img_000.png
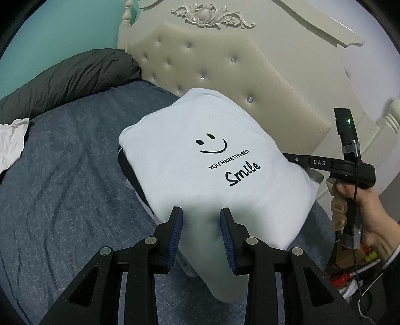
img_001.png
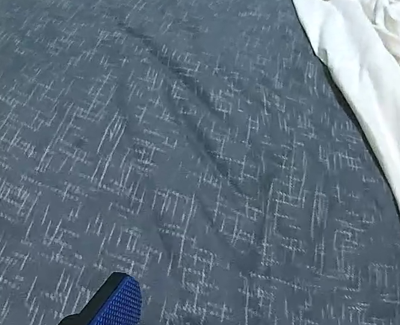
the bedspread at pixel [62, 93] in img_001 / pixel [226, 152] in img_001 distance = 11.3 centimeters.
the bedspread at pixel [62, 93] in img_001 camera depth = 22.5 centimeters.
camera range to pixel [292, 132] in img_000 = 36.0 centimeters.
